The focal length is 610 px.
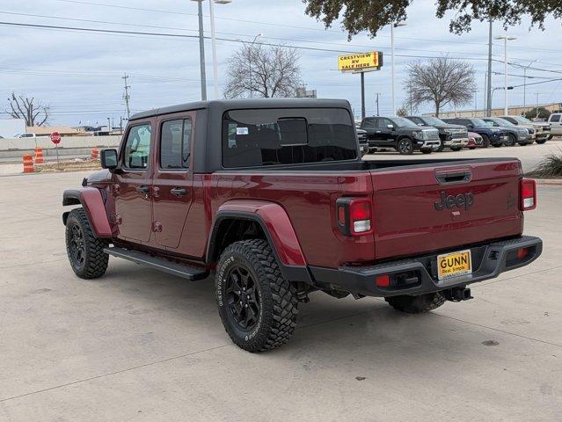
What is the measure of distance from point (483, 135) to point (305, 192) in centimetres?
3088

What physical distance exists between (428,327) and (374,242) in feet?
5.14

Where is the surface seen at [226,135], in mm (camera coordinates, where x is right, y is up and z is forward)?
(-448, 618, 5023)

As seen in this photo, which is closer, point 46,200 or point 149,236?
point 149,236

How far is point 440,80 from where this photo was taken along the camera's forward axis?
66.8 metres

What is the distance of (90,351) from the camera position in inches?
181

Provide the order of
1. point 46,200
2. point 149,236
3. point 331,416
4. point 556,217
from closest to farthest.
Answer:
point 331,416 < point 149,236 < point 556,217 < point 46,200

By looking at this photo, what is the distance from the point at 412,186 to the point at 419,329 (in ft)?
5.12

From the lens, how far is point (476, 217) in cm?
417

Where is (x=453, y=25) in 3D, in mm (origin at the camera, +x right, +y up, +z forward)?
(4942, 5333, 17516)

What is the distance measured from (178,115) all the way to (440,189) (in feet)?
8.09

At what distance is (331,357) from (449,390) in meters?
0.94

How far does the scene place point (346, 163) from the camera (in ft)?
18.4

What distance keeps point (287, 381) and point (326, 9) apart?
556 inches

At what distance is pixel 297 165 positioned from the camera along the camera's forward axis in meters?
5.28

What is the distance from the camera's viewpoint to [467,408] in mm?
3447

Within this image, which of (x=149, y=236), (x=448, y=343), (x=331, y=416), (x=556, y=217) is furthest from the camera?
(x=556, y=217)

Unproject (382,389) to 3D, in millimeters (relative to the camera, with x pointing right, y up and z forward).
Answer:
(622, -1100, 3756)

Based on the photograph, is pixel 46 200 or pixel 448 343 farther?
pixel 46 200

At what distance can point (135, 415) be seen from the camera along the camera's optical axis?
3527 mm

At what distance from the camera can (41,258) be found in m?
8.35

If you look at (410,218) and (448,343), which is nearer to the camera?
(410,218)

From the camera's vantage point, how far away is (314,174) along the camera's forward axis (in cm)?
389
